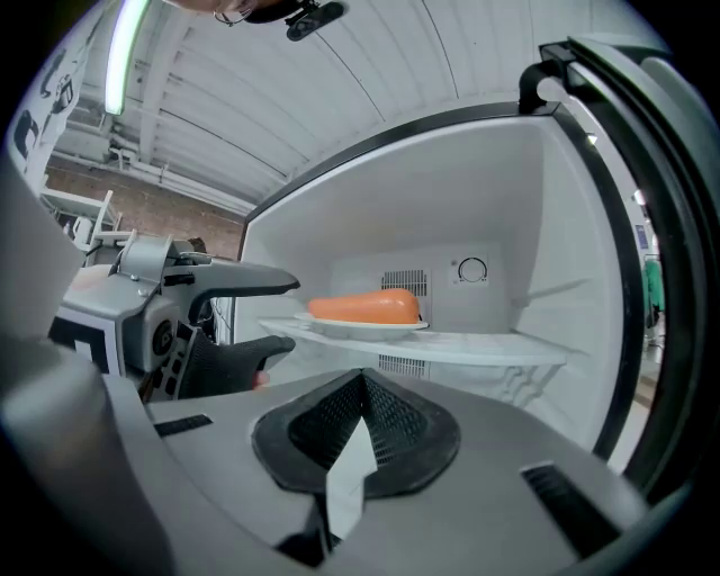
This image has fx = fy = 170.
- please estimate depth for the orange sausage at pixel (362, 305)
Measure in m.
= 0.180
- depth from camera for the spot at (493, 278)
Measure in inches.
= 8.8
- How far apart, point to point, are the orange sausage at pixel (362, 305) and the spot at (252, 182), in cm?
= 301.1
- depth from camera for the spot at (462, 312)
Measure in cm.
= 24.4
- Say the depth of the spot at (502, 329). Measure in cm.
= 20.8
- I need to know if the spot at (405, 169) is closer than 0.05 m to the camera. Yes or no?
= No.
